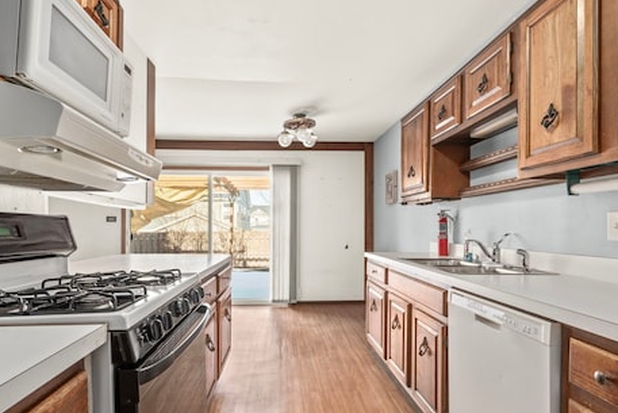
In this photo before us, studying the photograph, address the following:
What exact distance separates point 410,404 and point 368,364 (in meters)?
0.68

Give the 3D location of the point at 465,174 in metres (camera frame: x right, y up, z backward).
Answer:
(1.15, 0.23, -2.94)

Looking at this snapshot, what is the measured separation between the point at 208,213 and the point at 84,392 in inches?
184

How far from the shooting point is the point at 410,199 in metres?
3.41

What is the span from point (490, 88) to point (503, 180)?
52 centimetres

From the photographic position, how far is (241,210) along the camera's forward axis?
5674 mm

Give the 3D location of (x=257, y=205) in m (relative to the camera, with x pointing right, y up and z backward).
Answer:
(-0.75, 0.01, -5.67)

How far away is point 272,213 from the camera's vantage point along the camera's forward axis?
5.30 meters

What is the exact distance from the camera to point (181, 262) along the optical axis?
2323 millimetres

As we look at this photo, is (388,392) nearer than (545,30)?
No

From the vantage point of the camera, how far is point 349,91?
3356 millimetres

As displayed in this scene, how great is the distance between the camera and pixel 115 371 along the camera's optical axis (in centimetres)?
87

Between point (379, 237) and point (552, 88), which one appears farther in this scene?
point (379, 237)

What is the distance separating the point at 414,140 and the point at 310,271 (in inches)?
104

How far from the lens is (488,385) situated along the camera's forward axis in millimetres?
1404

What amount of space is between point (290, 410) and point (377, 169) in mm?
3599

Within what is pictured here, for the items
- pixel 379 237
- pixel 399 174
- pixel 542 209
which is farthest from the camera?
pixel 379 237

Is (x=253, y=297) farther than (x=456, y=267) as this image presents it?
Yes

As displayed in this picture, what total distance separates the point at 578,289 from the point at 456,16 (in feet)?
4.82

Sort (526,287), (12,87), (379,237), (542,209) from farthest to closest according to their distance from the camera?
(379,237) → (542,209) → (526,287) → (12,87)

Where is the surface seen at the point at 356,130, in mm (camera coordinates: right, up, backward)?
(563, 901, -4791)

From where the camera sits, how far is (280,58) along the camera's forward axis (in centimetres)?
263

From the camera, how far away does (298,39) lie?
2.37 m
